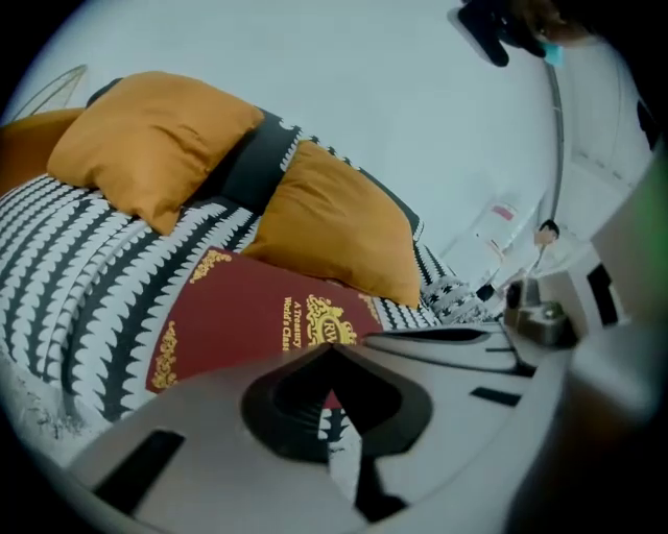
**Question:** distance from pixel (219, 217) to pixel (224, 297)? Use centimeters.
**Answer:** 26.5cm.

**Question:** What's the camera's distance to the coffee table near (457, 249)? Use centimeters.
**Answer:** Not visible.

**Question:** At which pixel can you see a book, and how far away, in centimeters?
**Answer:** (251, 317), 14.4cm

